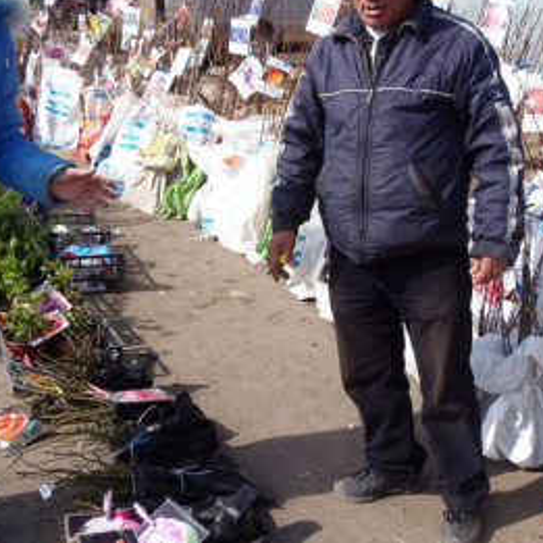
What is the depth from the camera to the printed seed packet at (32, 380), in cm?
361.7
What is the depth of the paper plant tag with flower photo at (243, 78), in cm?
649.6
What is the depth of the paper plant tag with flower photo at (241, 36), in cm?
688.7
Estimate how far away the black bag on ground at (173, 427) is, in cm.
321.9
